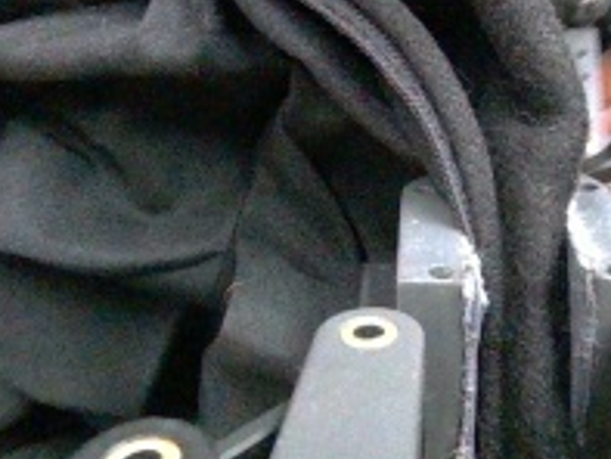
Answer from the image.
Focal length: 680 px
### I wonder if the spot at pixel (255, 38) is further away from the camera than the spot at pixel (562, 141).
yes

### Find the depth of the spot at pixel (311, 215).
0.144 m

### Find the distance between the spot at pixel (432, 169) and the camera.
0.098 m

### Estimate depth: the spot at pixel (531, 454).
0.089 m

